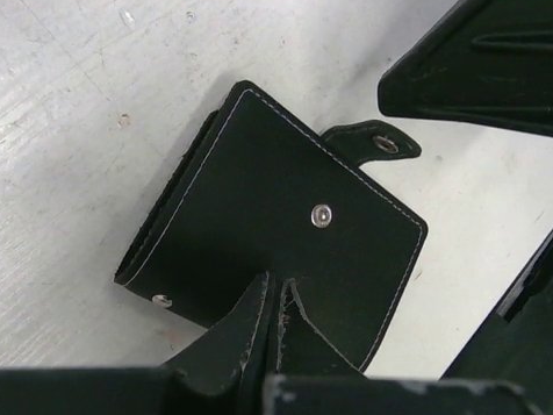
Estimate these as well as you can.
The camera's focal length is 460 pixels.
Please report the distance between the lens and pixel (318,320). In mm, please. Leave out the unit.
174
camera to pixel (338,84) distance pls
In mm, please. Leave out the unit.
191
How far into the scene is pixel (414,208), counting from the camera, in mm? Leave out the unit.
215
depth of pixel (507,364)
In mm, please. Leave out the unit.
258
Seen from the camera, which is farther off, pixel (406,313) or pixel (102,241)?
pixel (406,313)
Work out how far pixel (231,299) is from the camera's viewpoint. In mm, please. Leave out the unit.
158
